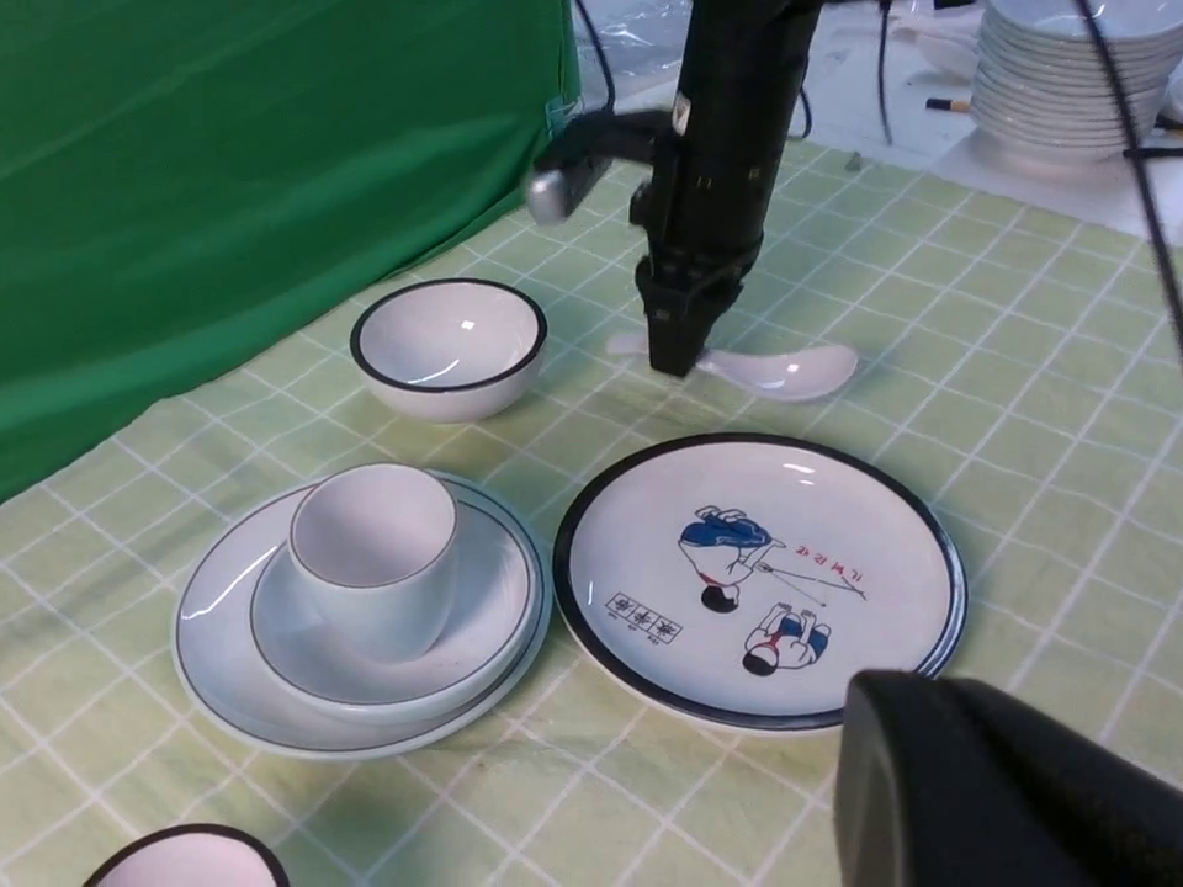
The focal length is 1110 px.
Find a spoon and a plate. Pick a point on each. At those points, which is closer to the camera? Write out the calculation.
Spoon: at (794, 377), depth ≈ 65.8 cm
Plate: at (760, 577), depth ≈ 54.6 cm
Compare the depths: 54.6 < 65.8
Closer: plate
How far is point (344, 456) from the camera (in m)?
0.64
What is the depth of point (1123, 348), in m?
0.67
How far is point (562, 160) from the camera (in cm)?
56.8
